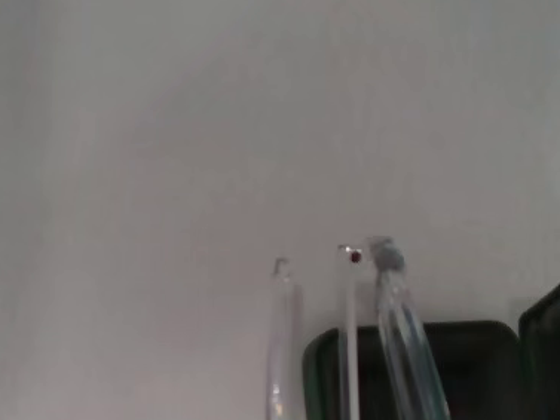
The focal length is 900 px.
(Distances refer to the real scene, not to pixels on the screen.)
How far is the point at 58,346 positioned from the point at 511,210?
0.152m

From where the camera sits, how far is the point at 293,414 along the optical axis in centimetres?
26.3

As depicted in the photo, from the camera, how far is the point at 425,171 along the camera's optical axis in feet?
0.983

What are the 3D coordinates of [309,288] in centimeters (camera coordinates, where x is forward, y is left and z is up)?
(27.7, -0.9, -2.4)

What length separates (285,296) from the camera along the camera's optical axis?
275 mm

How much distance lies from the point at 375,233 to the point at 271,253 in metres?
0.035

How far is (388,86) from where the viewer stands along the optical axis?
12.09 inches

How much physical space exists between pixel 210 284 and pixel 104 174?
0.154ft

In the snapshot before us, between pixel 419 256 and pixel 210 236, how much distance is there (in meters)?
0.068

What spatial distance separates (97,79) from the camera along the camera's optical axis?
0.283 m

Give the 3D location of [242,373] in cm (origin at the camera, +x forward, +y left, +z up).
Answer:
(26.5, 1.1, -4.8)

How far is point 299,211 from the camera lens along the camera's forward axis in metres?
0.285

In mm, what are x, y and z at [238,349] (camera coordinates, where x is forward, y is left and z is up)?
(266, 12, -41)

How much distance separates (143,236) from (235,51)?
0.072m

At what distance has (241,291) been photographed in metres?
0.272

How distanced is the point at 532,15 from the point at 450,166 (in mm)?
71

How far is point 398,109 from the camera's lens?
0.305 m

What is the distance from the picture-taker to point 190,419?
0.258 m
